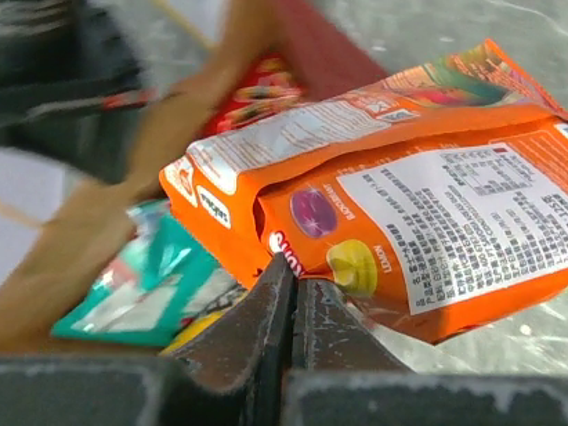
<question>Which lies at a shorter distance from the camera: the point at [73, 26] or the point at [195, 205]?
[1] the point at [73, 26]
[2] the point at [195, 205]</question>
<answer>2</answer>
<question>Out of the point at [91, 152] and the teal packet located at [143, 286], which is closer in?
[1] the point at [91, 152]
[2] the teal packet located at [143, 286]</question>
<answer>1</answer>
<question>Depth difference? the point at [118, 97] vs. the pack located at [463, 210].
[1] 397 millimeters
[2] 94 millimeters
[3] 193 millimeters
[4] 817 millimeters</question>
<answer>2</answer>
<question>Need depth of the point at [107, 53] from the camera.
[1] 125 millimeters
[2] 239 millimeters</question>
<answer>2</answer>
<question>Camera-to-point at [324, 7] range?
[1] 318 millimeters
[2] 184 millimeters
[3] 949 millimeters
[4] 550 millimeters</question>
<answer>4</answer>
